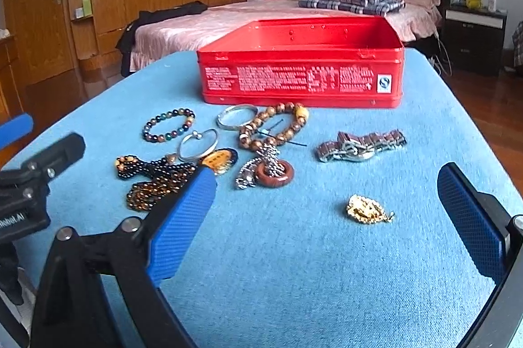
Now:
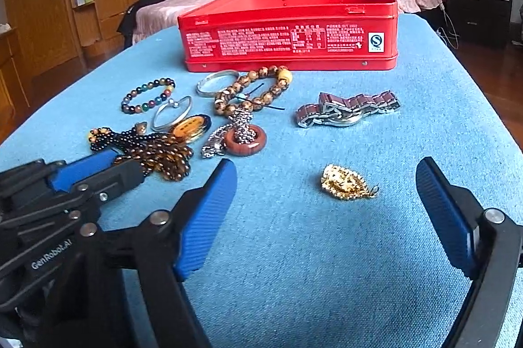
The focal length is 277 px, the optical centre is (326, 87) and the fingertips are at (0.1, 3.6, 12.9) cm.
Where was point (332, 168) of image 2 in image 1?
[356, 198]
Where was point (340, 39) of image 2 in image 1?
[352, 80]
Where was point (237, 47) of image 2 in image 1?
[256, 83]
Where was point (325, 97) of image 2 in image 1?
[344, 135]
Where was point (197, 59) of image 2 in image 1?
[215, 92]
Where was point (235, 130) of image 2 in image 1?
[265, 164]
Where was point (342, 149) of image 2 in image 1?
[359, 181]
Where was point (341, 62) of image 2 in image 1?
[352, 101]
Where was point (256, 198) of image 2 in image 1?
[291, 224]
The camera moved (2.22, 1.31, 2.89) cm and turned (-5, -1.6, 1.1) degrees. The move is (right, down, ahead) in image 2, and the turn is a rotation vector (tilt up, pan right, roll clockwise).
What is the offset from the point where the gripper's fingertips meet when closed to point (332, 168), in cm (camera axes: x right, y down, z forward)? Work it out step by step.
In image 1: (356, 198)
Lens distortion: small
Without the rotation = (356, 198) rotated by (5, 1.6, -1.1) degrees = (365, 171)
Disparity in x = 365 - 332 = 33 px
Pixels from centre = 365 - 326 = 39 px
Depth = (focal length × move right - pixels from centre × move ahead) / disparity = (277 × 2.22 - 39 × 2.89) / 33 = (614.94 - 112.71) / 33 = 502.23 / 33 = 15.2 cm
Right of the camera ≈ 0.3 cm
Down from the camera ≈ 4.6 cm
Offset = (right, down, depth) - fingertips = (0.3, 4.6, 15.2) - (0.1, 3.6, 12.9) = (0.2, 1.0, 2.3) cm
Between the fingers? no
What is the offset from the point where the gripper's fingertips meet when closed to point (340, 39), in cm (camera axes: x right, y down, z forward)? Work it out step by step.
In image 1: (352, 80)
Lens distortion: small
Without the rotation = (352, 80) rotated by (5, 1.6, -1.1) degrees = (360, 55)
Disparity in x = 360 - 340 = 20 px
Pixels from centre = 360 - 326 = 34 px
Depth = (focal length × move right - pixels from centre × move ahead) / disparity = (277 × 2.22 - 34 × 2.89) / 20 = (614.94 - 98.26) / 20 = 516.68 / 20 = 25.8 cm
Right of the camera = (x - centre x) × depth / focal length = (340 - 326) × 25.8 / 277 = 1.3 cm
Down from the camera = (y - centre y) × depth / focal length = (39 - 87) × 25.8 / 277 = -4.5 cm
Offset = (right, down, depth) - fingertips = (1.3, -4.5, 25.8) - (0.1, 3.6, 12.9) = (1.2, -8.1, 12.9) cm
Between the fingers? no
